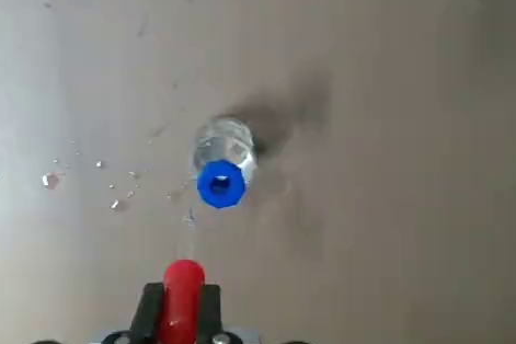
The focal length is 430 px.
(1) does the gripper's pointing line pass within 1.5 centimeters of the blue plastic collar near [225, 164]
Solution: no
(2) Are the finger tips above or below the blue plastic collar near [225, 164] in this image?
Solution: below
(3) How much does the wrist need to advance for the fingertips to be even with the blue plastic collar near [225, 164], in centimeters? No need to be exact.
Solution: around 16 centimeters
